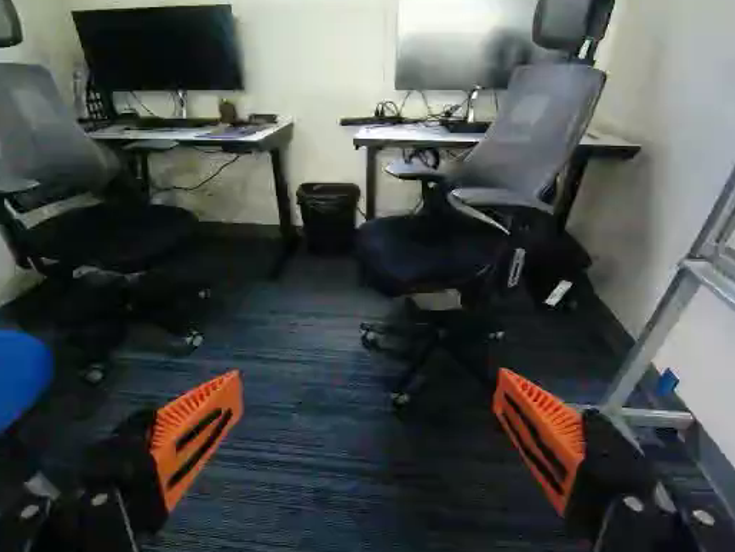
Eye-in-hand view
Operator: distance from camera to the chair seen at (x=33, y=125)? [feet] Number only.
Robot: 4.0
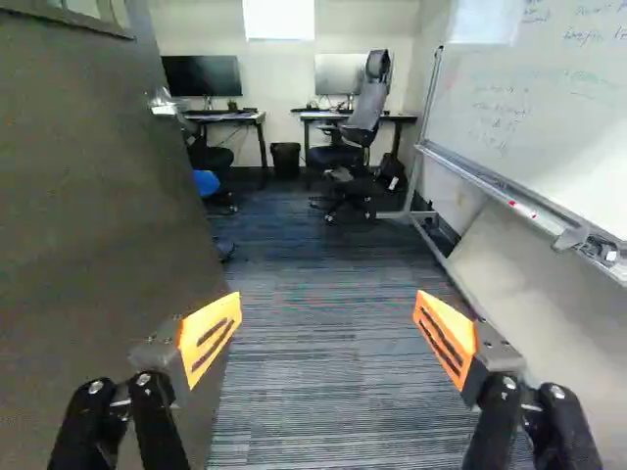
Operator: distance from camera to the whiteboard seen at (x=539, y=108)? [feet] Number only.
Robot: 2.7
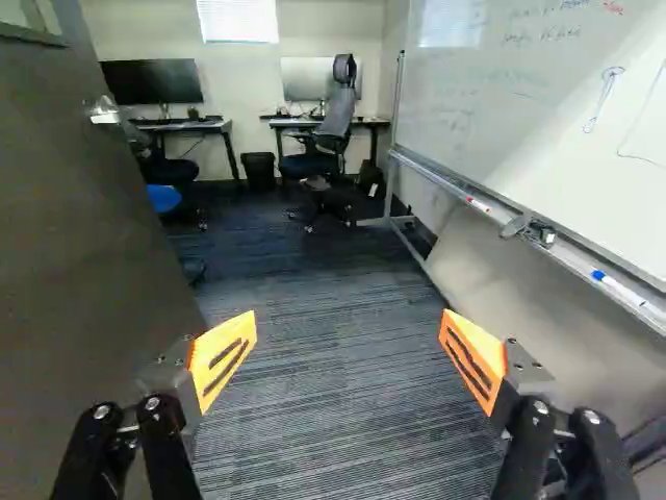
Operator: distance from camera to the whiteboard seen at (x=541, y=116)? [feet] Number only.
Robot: 2.4
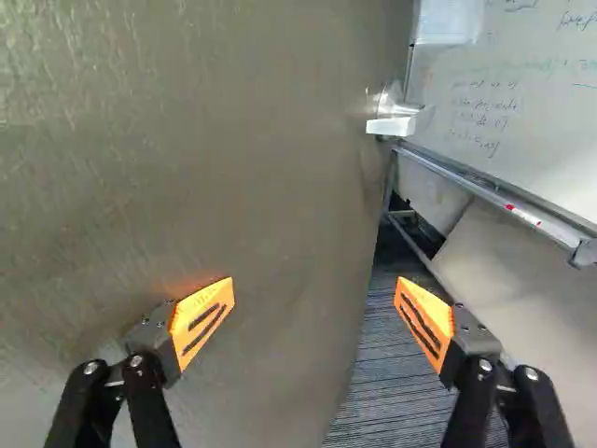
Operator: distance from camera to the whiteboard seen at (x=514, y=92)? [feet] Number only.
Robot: 2.5
